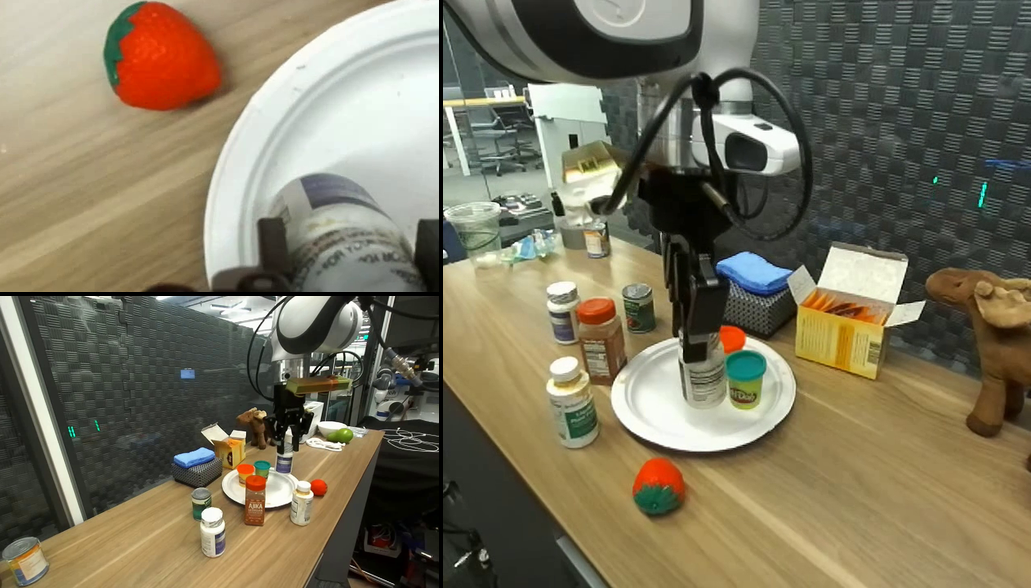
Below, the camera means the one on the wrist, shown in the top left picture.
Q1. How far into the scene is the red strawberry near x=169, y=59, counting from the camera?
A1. Maybe 230 mm.

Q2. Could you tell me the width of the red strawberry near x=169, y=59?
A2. About 44 mm.

